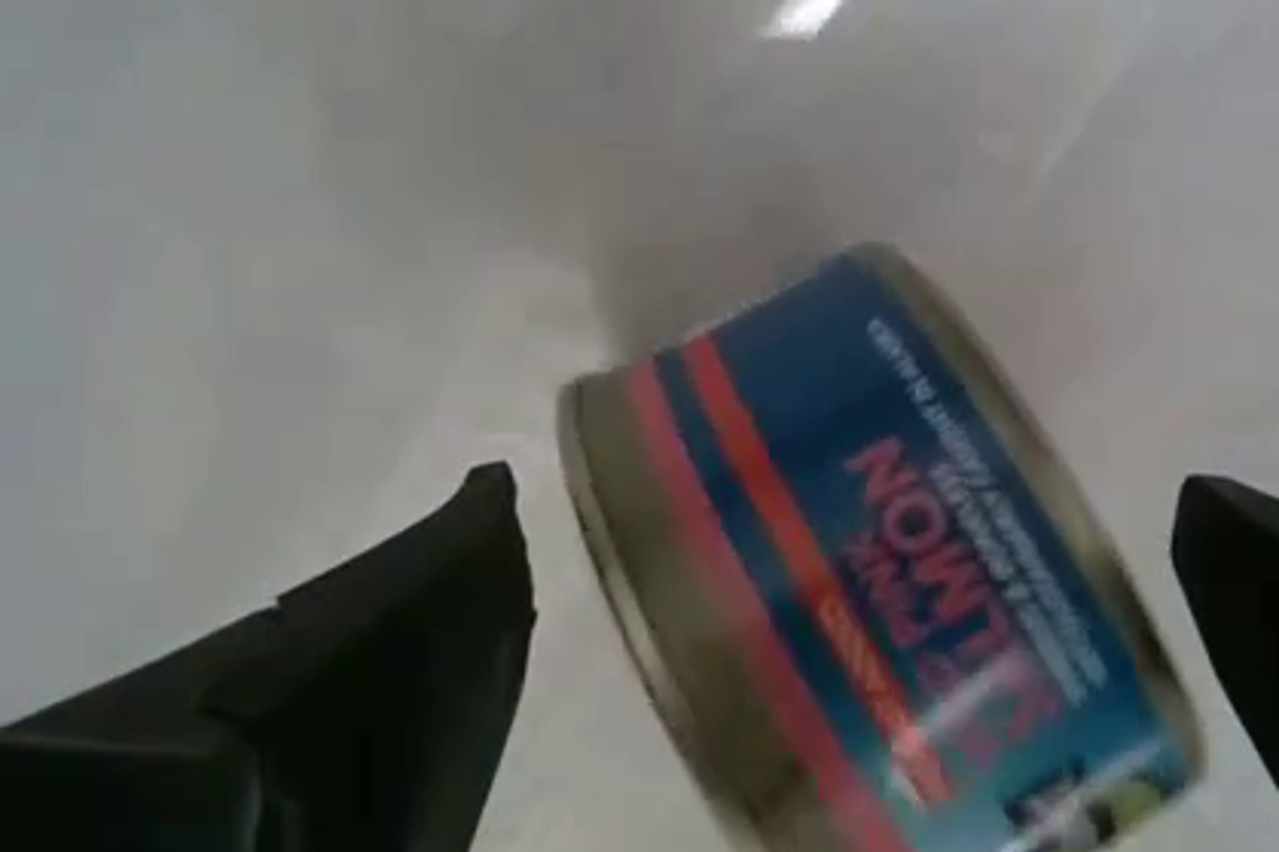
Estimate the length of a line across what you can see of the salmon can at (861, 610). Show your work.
Real size ≈ 4.2 cm
Endpoints: (657, 710), (1085, 502)
Size in pixels = √((1085 − 657)² + (710 − 502)²) = 476 px
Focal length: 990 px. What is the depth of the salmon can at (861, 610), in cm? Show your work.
Depth = focal length × real size / size in pixels = 990 × 4.2 / 476 = 8.7 cm
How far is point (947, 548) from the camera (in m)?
0.086
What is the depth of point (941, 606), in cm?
8.5
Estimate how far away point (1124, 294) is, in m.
0.166
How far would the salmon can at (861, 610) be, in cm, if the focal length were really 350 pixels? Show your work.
Depth = focal length × real size / size in pixels = 350 × 4.2 / 476 = 3.1 cm
